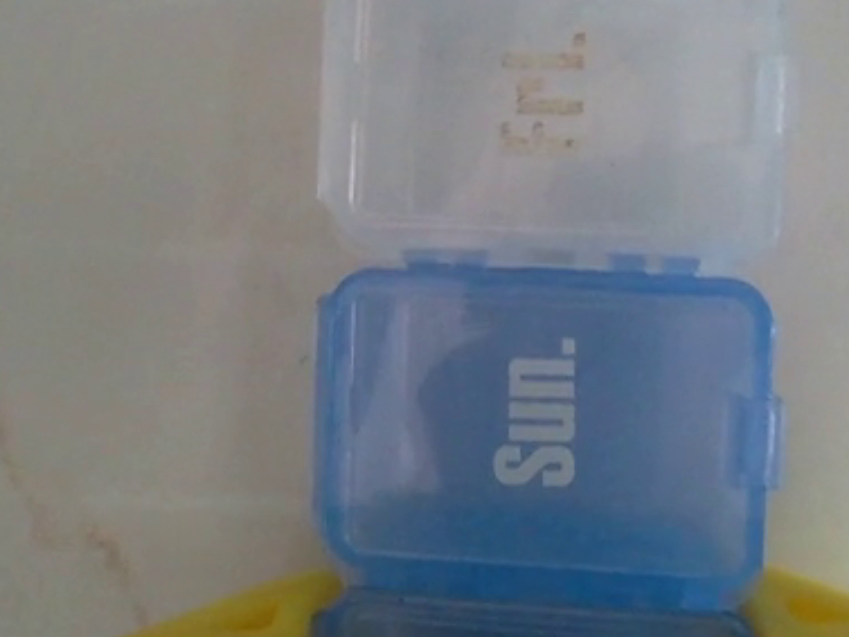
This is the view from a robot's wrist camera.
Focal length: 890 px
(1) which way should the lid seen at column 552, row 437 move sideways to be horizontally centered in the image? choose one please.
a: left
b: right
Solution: a: left
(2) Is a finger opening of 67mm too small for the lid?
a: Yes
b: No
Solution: b: No
